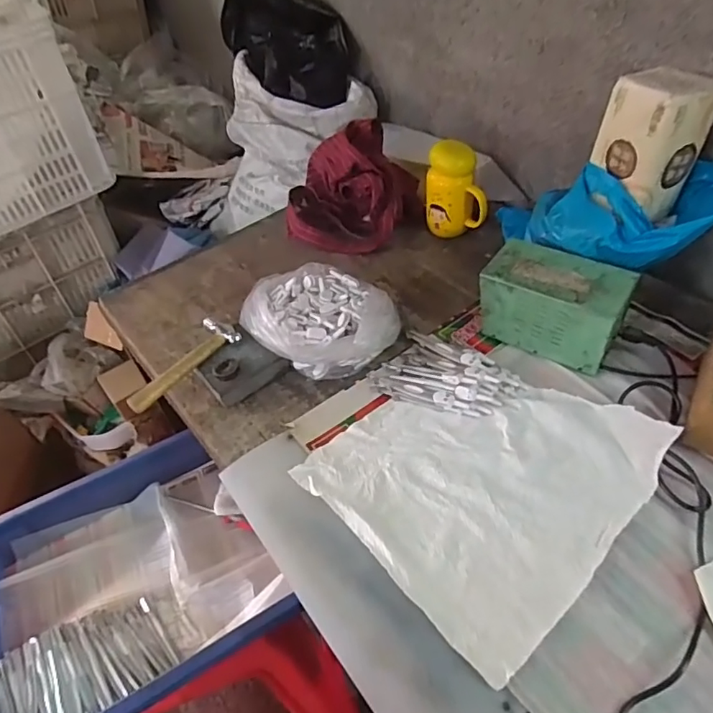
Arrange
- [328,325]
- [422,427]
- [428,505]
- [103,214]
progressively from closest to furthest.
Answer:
[428,505] → [422,427] → [328,325] → [103,214]

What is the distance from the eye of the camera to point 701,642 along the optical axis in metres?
0.425

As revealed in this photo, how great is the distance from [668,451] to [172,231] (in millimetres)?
940

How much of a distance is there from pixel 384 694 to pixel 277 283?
1.579ft

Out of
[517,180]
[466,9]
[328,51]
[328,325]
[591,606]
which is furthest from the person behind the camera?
[328,51]

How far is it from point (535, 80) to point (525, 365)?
40.5 cm

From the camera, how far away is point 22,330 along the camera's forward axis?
112.2 centimetres

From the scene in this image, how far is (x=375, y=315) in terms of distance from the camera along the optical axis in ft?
2.125

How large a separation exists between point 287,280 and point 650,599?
526 mm

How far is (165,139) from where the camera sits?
4.456ft

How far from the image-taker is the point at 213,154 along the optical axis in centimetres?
137.1

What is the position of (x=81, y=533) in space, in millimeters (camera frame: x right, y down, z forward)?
(-365, 235, 708)

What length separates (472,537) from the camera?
1.644 feet

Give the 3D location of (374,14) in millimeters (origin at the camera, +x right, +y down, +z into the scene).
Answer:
(29, -572, 893)

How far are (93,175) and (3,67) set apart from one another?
0.215m

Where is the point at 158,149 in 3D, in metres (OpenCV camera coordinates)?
(-0.492, -0.515, 1.325)

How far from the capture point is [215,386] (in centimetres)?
63.2

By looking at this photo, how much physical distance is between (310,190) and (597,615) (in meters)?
0.732

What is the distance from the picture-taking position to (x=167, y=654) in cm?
59.3

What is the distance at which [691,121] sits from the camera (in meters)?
0.546

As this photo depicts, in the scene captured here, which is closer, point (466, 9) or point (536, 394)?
point (536, 394)

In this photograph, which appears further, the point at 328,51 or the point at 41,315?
the point at 41,315

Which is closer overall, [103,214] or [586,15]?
[586,15]
